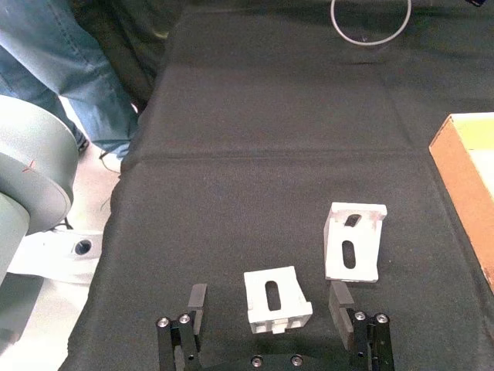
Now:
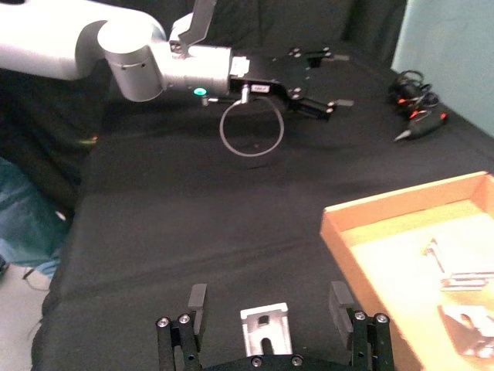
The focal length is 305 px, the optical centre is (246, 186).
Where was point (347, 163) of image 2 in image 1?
[480, 75]
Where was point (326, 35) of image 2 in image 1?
out of view
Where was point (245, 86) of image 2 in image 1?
out of view
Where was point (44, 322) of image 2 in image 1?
[122, 177]
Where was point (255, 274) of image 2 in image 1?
[343, 176]
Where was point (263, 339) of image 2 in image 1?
[344, 241]
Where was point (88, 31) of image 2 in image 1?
out of view
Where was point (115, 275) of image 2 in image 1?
[192, 147]
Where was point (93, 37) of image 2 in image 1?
out of view
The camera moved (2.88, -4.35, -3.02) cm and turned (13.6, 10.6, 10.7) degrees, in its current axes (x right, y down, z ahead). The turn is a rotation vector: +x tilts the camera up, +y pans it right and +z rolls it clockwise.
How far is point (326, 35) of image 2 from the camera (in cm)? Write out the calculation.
Match in image 1: out of view, so can't triangulate
Depth ≈ 85.0 cm
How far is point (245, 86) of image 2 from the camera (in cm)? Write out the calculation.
Match in image 1: out of view, so can't triangulate
Depth ≈ 36.1 cm
